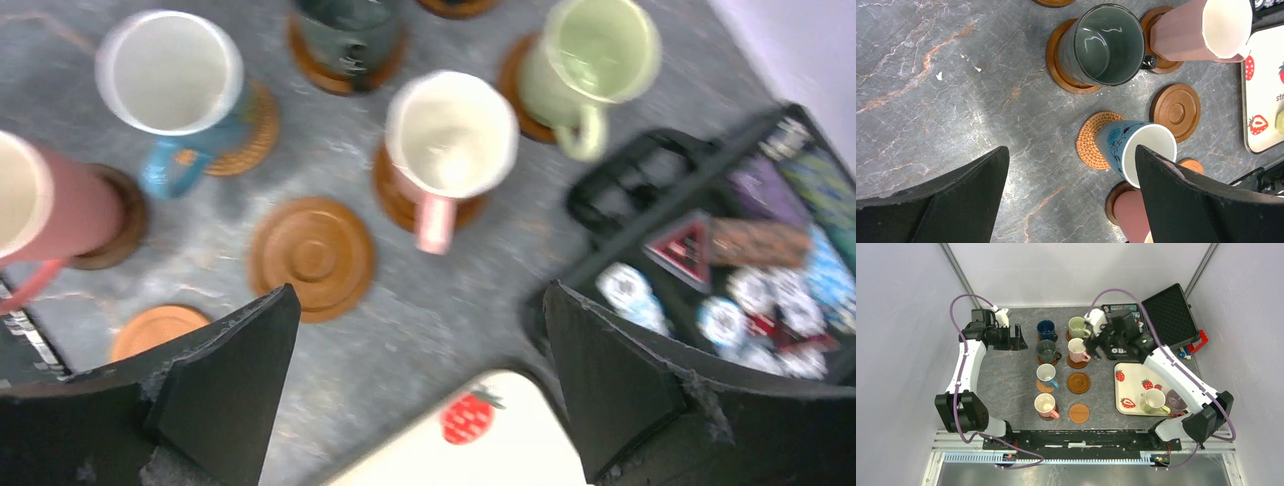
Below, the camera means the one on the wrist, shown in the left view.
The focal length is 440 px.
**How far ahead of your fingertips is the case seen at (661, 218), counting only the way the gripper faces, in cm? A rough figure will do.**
17

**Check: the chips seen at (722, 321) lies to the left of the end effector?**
no

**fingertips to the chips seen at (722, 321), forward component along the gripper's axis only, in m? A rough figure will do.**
0.10

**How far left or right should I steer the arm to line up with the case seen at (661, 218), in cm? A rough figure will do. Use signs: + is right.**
20

